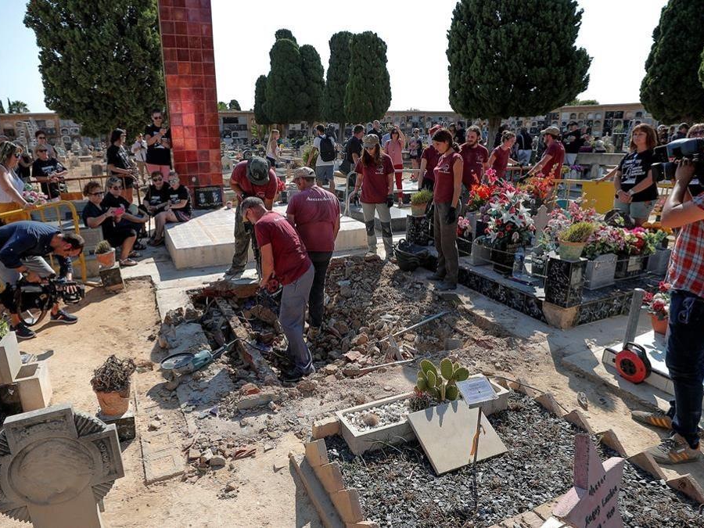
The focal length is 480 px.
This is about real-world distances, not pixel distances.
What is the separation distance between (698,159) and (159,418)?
441 centimetres

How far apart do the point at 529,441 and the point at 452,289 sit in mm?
3284

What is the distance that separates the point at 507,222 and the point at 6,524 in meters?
5.90

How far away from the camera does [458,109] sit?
20.6 m

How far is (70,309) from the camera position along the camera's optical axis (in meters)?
6.37

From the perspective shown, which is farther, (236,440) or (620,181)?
(620,181)

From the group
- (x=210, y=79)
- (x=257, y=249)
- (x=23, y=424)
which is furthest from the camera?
(x=210, y=79)

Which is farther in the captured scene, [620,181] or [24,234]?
[620,181]

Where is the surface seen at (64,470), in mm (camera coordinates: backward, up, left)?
(-2373, -1035, 1442)

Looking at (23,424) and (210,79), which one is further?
(210,79)

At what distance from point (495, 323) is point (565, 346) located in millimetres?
797

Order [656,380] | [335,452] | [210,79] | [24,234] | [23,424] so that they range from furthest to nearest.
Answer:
[210,79], [24,234], [656,380], [335,452], [23,424]

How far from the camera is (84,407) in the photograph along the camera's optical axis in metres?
4.23

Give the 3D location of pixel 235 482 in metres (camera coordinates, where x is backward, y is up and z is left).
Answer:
(-3.28, -1.50, 0.80)

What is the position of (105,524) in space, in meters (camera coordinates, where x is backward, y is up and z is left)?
(-2.93, -1.61, 1.53)

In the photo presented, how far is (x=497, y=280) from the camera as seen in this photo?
6.22m

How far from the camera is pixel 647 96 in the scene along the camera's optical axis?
21.1 m

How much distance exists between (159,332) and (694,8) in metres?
23.6

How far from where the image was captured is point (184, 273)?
289 inches

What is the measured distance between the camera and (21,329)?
556 cm

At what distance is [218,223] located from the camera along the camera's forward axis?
30.3ft

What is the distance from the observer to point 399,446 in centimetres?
336

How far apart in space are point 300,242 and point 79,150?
101 ft
